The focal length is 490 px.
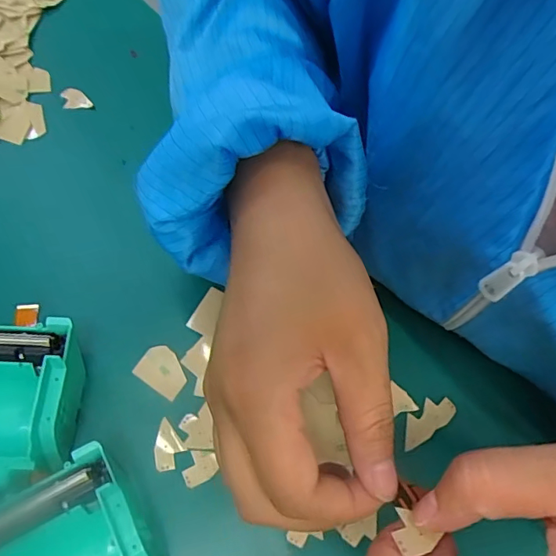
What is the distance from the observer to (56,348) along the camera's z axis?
251 mm

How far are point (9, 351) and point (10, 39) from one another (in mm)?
250

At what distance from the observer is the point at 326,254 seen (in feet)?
0.599

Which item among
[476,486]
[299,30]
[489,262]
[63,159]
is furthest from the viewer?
[63,159]

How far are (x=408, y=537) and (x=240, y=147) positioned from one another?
15.6 cm

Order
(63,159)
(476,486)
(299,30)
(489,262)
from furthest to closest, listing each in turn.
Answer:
(63,159)
(299,30)
(489,262)
(476,486)

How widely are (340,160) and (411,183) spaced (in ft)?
0.123

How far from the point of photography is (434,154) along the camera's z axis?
20.3cm

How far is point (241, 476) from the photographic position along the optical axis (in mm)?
184

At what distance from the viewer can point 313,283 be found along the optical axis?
177 millimetres

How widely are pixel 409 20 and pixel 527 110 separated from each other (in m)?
0.058

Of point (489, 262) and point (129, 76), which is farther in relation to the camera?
point (129, 76)

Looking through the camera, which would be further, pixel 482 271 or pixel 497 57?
pixel 482 271

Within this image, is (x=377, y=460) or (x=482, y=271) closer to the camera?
(x=377, y=460)

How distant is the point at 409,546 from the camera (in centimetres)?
17.1

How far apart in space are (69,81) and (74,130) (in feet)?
0.133

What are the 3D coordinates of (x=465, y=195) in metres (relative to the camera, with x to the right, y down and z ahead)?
(0.077, -0.034, 0.199)

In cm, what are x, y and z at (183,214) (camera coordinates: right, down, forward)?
(-4.0, -2.6, 20.4)

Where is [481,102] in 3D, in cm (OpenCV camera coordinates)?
(7.6, -6.6, 18.2)

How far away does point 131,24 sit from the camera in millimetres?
379

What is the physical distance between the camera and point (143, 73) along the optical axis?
14.14 inches

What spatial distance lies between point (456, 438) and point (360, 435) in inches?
4.88

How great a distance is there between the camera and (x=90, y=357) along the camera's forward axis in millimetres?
286
